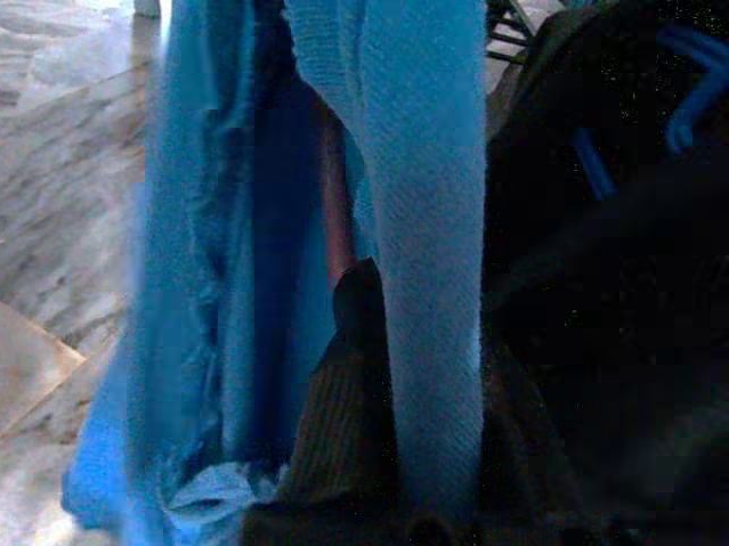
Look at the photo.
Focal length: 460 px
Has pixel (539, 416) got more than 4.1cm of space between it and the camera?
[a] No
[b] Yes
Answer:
[b]
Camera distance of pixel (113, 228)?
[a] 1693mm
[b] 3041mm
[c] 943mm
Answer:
[c]
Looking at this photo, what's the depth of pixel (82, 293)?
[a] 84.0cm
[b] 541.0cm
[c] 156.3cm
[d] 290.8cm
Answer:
[a]
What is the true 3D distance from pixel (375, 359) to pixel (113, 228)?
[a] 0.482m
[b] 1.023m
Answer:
[b]
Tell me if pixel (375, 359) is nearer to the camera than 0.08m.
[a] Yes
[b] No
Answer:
[a]
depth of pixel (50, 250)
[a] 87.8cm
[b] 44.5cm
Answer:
[a]
